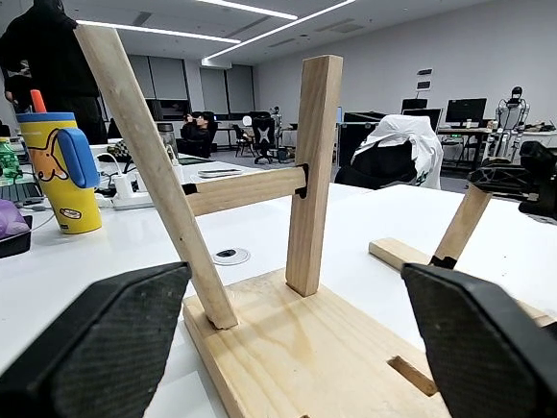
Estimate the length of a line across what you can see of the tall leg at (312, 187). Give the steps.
Physical size ≈ 20.5 cm
Opposite edges: (303, 296), (323, 57)
Apparent size = √((323 − 303)² + (296 − 57)²) = 240 px
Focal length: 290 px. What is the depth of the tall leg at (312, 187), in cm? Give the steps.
Depth = focal length × physical size ÷ apparent size = 290 × 20.5 ÷ 240 = 24.8 cm
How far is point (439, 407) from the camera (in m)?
0.17
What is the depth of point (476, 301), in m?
0.06
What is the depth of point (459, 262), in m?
0.40
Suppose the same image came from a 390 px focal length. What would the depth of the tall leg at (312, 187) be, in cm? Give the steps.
Depth = focal length × physical size ÷ apparent size = 390 × 20.5 ÷ 240 = 33.3 cm
